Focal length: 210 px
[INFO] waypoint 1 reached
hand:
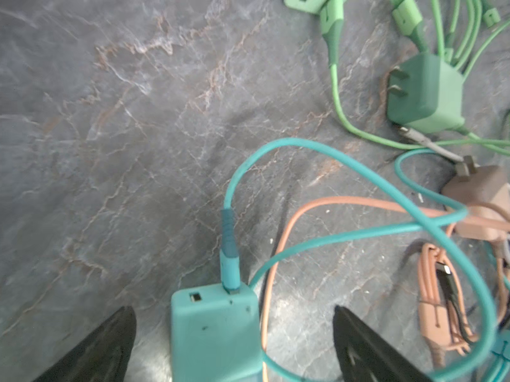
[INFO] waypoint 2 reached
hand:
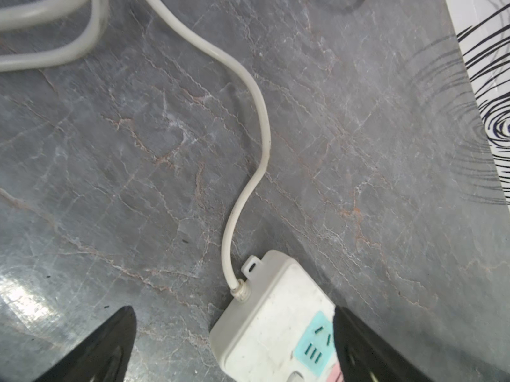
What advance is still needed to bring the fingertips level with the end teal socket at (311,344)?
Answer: 2.9 cm.
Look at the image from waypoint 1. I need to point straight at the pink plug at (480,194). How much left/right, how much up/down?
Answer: 19.5 cm right and 1.0 cm up.
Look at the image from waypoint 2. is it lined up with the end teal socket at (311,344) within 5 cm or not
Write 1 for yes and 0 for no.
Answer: 0
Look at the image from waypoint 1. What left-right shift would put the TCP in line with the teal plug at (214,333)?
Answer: 0.8 cm left.
